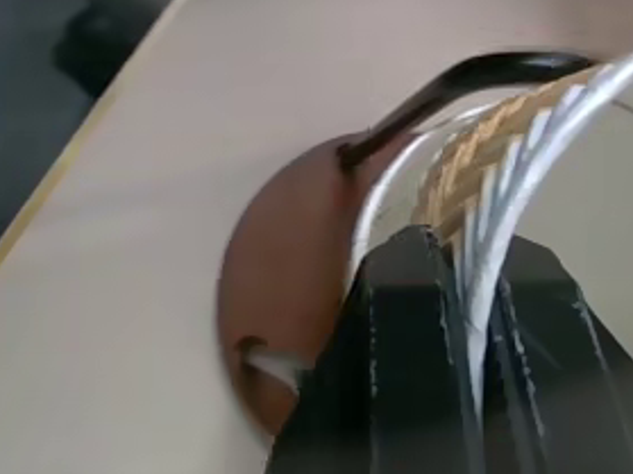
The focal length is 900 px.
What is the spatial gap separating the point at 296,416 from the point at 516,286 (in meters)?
0.022

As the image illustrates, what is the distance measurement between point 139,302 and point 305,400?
202 millimetres

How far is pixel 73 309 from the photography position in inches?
10.26

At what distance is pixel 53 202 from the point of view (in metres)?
0.261

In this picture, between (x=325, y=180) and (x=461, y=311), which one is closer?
(x=461, y=311)

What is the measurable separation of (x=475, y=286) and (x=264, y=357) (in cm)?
19.6

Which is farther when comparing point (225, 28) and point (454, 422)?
point (225, 28)

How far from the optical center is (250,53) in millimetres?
276

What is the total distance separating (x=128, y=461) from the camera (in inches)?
10.24

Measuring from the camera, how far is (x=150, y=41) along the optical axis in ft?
0.887

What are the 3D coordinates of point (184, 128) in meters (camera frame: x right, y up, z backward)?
(-0.039, 0.033, -0.270)

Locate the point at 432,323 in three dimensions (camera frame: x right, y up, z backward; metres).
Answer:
(0.009, -0.007, -0.071)

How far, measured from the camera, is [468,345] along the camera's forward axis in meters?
0.071

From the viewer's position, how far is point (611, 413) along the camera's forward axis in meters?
0.065

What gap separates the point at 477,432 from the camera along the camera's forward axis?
0.210 feet

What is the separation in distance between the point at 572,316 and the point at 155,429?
207mm

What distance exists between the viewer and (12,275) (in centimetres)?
25.8

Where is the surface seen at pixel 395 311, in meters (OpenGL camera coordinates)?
(0.006, -0.006, -0.072)

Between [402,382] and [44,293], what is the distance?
0.690 ft
